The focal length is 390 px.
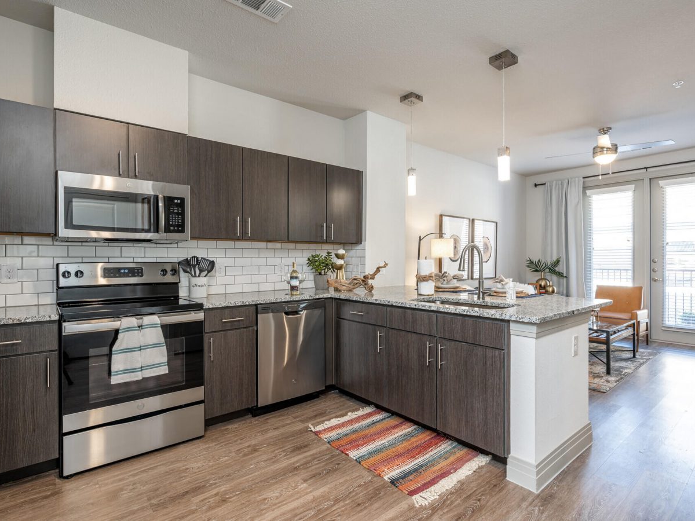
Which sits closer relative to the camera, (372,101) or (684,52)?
(684,52)

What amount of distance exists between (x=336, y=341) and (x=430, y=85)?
2.41 metres

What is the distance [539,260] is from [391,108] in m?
4.43

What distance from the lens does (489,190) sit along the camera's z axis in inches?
255

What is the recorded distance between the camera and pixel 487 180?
21.2 ft

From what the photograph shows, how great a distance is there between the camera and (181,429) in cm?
259

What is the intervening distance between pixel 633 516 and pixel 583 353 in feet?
2.97

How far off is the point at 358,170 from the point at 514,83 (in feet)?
5.32

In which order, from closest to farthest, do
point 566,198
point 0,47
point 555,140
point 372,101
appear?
1. point 0,47
2. point 372,101
3. point 555,140
4. point 566,198

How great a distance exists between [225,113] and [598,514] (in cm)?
380

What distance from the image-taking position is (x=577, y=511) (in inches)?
74.0

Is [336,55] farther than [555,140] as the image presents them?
No

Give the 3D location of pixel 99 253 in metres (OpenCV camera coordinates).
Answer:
(-1.75, -0.05, 2.81)

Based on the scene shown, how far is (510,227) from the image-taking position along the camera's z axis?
6.94 metres

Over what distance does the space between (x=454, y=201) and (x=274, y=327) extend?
12.4 ft

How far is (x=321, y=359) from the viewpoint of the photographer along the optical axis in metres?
3.37

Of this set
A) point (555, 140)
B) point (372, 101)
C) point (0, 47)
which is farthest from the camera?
point (555, 140)

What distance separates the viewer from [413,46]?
281 cm

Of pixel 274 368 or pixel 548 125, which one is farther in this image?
pixel 548 125

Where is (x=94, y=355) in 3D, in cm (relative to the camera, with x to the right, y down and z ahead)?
(-145, 54, 227)

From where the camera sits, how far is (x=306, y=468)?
230cm

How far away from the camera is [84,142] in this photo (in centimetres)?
247

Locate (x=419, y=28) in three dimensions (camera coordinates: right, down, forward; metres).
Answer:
(0.48, -1.55, 2.59)
